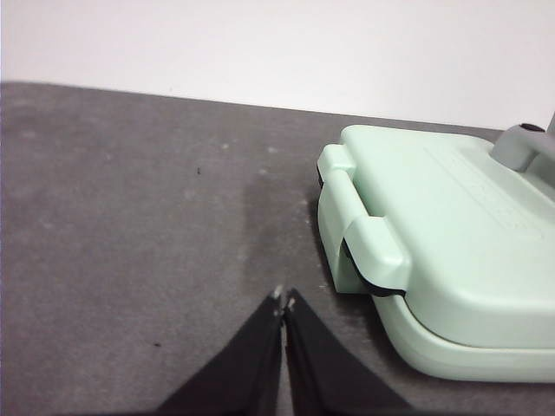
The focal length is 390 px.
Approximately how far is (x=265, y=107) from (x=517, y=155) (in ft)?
1.464

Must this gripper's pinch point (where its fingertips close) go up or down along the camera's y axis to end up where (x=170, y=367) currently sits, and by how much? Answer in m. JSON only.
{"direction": "down", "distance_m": 0.065}

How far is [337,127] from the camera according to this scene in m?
0.656

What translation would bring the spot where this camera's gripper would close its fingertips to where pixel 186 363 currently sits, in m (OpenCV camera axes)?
(-0.060, 0.064, 0.116)

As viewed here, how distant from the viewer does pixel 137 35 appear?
0.622m

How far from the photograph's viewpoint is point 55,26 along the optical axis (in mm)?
602

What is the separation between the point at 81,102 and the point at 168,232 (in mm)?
359

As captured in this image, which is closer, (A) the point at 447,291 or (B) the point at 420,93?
(A) the point at 447,291

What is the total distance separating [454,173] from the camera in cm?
32.4

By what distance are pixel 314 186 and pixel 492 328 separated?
0.283 metres

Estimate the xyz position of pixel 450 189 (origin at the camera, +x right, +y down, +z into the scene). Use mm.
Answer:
(125, -14, 296)

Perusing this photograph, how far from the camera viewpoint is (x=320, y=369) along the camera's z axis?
7.7 centimetres

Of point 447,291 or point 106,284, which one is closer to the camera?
point 447,291

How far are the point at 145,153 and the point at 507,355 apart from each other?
41.3 centimetres

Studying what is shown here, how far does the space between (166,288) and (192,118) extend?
1.210 ft

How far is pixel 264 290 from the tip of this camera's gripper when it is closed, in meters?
0.183

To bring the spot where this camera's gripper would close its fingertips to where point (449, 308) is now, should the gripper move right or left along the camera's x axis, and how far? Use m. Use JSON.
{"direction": "right", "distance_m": 0.084}

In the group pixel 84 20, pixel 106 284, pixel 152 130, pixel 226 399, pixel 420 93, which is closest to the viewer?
pixel 226 399

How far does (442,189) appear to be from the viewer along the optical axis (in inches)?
11.58

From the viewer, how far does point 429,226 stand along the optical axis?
0.812 feet

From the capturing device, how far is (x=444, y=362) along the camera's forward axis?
0.221m

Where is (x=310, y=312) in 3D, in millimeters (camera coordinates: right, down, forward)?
(7, 26, 100)

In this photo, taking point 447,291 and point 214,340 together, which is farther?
point 214,340

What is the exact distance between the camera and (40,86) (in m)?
0.624

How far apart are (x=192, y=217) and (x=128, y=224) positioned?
0.185ft

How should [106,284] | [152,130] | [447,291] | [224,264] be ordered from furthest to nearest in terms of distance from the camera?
[152,130] → [224,264] → [106,284] → [447,291]

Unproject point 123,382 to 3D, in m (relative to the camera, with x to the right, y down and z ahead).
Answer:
(-0.090, 0.098, 0.224)
